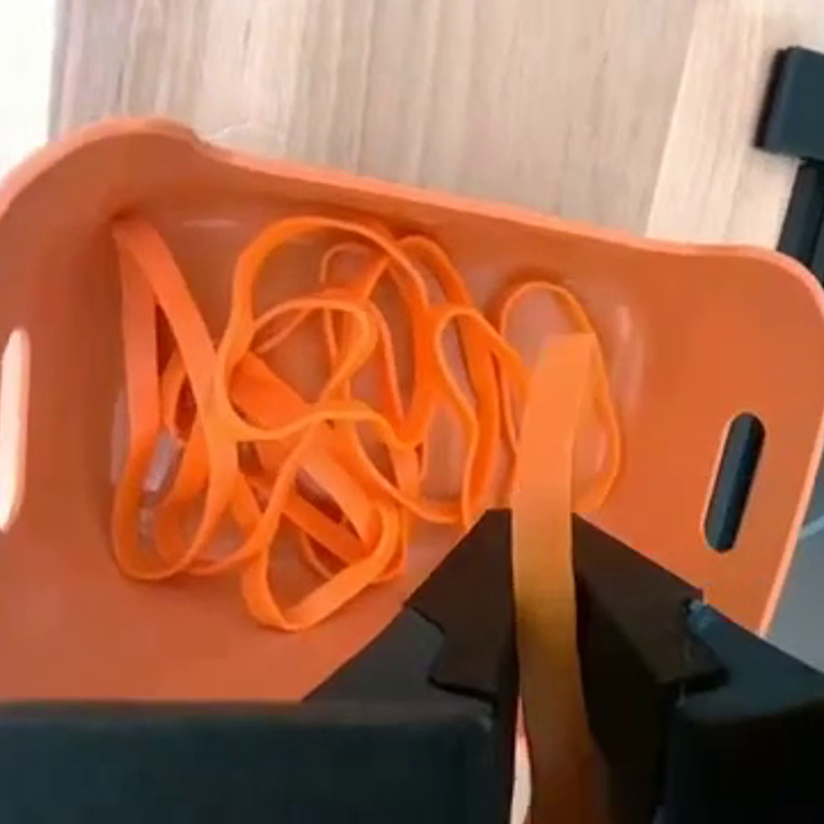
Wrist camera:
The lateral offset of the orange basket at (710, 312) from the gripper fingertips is 5 centimeters right.
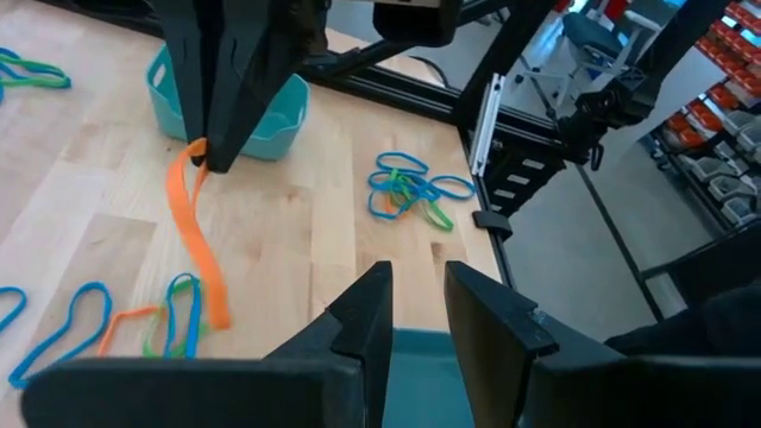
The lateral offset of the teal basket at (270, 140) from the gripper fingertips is 13 centimeters left.
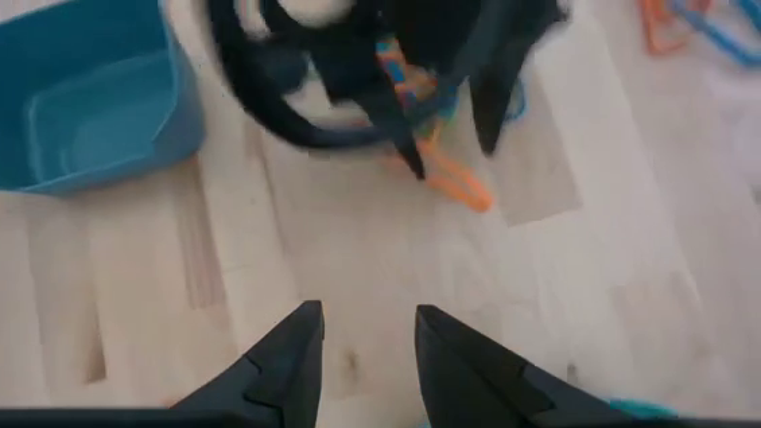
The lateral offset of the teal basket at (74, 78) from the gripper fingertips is 20 centimeters left.
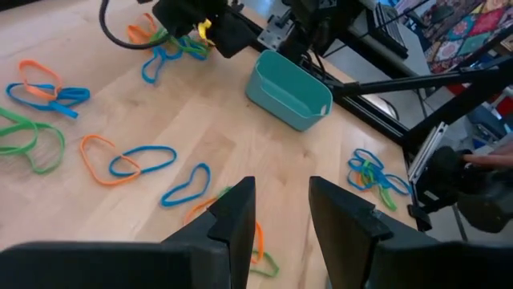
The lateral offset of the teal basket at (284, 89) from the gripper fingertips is 4 centimeters right.
